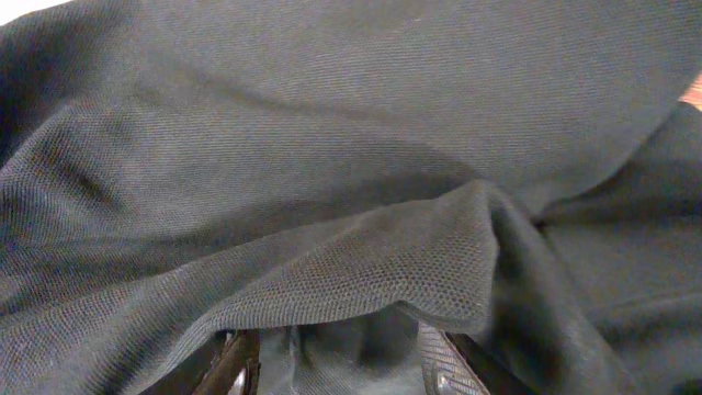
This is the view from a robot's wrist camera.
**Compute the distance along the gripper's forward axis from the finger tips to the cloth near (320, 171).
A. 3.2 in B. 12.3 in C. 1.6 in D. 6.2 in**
C

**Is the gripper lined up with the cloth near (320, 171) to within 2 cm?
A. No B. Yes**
A

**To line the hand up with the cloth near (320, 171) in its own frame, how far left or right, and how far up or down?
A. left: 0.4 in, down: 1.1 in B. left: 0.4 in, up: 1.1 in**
B

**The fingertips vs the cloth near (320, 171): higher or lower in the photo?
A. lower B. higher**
A

